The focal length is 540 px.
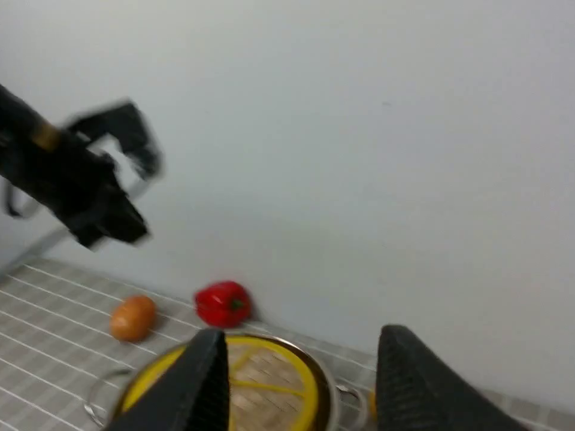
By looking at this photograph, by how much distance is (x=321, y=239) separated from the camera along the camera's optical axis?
0.781m

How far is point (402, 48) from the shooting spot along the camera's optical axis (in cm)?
61.1

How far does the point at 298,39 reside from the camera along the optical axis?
66.5cm

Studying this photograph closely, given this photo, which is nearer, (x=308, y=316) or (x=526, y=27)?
(x=526, y=27)

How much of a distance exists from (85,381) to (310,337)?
35.3 cm

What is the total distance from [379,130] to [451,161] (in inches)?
3.65

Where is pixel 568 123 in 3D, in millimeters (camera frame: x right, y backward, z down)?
(286, -562, -94)

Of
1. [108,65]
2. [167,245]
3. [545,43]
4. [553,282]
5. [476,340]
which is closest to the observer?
[545,43]

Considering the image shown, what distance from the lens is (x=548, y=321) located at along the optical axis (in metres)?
0.671

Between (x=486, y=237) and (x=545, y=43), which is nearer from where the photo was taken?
(x=545, y=43)

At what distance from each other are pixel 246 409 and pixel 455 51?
1.503 ft

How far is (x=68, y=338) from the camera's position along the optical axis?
0.916 meters

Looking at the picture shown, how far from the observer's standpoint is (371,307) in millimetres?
793

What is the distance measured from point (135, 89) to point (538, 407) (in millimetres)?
729

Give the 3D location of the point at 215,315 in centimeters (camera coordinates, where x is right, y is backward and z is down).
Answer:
(-11.6, -88.0, 16.2)

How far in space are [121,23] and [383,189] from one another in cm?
44.6

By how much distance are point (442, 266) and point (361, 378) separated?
21.7 cm

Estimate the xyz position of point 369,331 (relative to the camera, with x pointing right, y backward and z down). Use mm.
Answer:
(123, -816, 176)

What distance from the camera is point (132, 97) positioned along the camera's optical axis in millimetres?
835

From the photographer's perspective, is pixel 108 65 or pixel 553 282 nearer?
pixel 553 282

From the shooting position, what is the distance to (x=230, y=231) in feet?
2.813

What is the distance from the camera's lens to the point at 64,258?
3.677ft

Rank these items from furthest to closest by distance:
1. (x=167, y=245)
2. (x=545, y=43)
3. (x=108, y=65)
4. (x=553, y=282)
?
1. (x=167, y=245)
2. (x=108, y=65)
3. (x=553, y=282)
4. (x=545, y=43)
